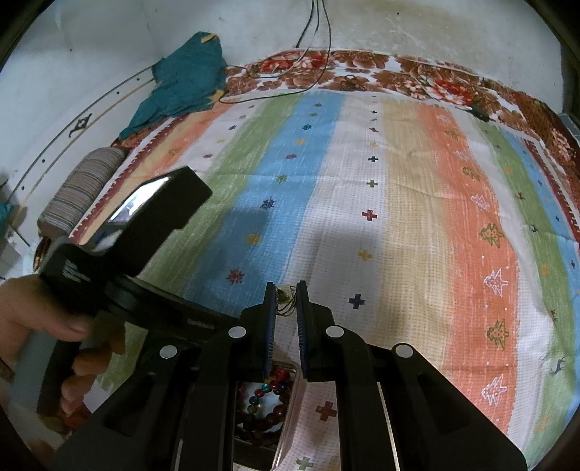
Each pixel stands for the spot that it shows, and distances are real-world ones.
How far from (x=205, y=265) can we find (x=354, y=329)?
0.194 metres

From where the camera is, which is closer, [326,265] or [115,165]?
[326,265]

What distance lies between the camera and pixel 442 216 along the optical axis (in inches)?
9.80

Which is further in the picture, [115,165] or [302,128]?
[115,165]

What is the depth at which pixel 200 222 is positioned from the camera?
0.319 metres

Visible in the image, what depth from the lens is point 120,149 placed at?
55.1 centimetres

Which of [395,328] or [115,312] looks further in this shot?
[395,328]

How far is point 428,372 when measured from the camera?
0.170 feet

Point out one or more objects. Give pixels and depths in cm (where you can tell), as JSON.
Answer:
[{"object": "striped bedspread", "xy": [399, 203], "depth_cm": 27.3}, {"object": "clear case", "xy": [286, 420]}]

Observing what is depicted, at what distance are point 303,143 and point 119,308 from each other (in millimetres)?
393

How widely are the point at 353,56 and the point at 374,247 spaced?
0.804 meters

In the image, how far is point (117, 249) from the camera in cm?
8.5

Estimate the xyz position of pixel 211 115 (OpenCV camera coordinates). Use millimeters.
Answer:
(-237, -373, 580)

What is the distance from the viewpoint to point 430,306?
19.3 cm

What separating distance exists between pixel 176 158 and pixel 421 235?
511 mm

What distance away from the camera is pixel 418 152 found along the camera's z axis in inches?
13.14

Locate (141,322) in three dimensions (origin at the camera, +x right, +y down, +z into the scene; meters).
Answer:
(-0.075, 0.044, 0.089)

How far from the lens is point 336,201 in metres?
0.293
